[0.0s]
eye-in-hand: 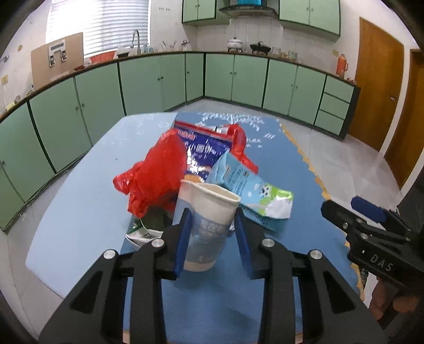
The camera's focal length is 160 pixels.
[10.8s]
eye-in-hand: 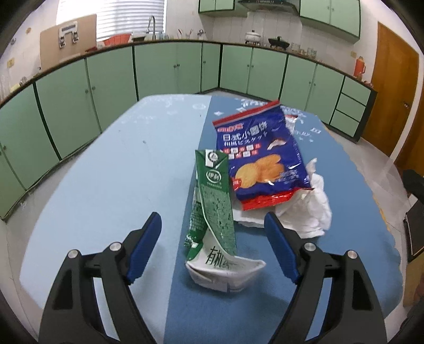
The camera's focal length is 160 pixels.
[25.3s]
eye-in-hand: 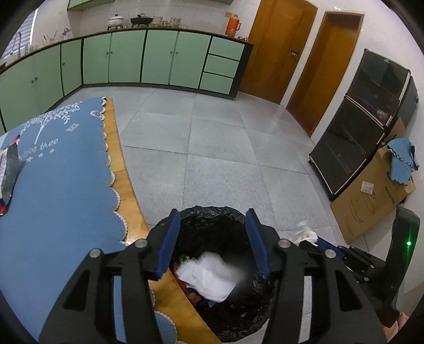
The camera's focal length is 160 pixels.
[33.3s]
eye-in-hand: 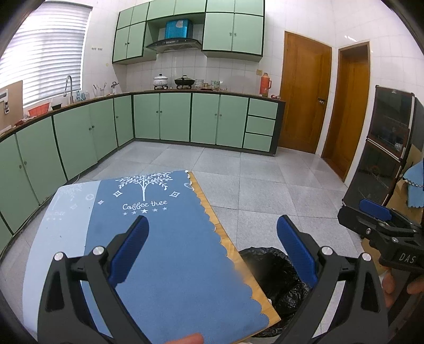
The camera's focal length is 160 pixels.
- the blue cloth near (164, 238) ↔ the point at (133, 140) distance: 244 cm
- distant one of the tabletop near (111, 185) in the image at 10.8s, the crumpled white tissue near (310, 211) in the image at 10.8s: The tabletop
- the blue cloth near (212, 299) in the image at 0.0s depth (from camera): 13 cm
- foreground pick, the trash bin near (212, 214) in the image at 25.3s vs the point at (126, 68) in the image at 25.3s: The trash bin near (212, 214) in the image at 25.3s
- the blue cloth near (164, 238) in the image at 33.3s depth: 34 cm
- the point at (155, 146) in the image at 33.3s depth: 221 cm
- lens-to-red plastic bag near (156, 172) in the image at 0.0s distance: 15 cm
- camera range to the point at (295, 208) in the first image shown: 23 cm
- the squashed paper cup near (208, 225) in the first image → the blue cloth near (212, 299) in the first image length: 10 cm
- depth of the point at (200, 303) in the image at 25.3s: 39 cm
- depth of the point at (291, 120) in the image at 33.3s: 238 cm
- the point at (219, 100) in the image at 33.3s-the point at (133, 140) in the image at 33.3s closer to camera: The point at (219, 100) in the image at 33.3s
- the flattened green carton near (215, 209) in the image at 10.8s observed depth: 12 cm
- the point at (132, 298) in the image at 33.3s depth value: 20 cm
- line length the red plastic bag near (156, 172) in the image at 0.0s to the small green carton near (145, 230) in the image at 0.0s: 8 cm
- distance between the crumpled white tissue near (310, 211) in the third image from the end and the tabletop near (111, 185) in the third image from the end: 23 cm
